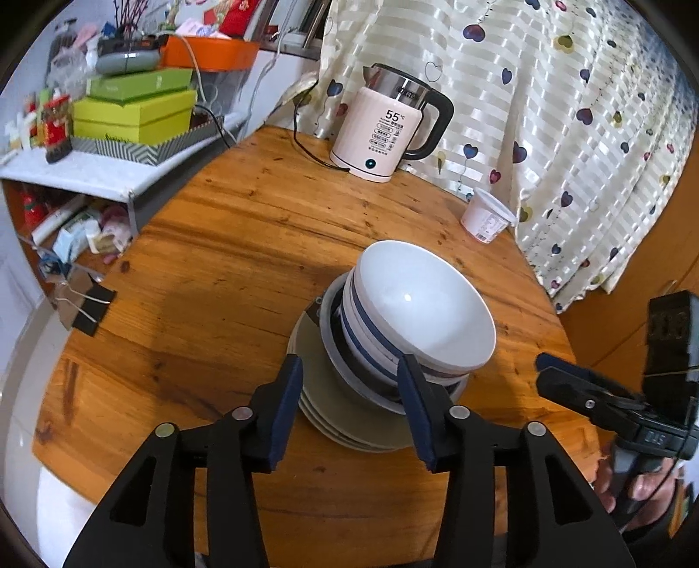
### which of the point at (406, 208) and the point at (377, 288) does the camera see from farther away
A) the point at (377, 288)
B) the point at (406, 208)
B

### I'd like the distance from the camera to the point at (228, 381).
A) 34 centimeters
B) 10 centimeters
C) 18 centimeters
D) 5 centimeters
C

### For this image, determine the depth of the point at (545, 207).
A) 138 centimeters
B) 289 centimeters
C) 605 centimeters
D) 66 centimeters
D

### please estimate depth for the point at (417, 264)
A) 21 centimeters
B) 40 centimeters
A

### checking depth order, the point at (378, 168) or the point at (531, 362) nearer the camera?
A) the point at (378, 168)
B) the point at (531, 362)
B

### How far is the point at (377, 288) located from the point at (406, 208)?
A) 17 centimeters
B) 8 centimeters
C) 36 centimeters
C

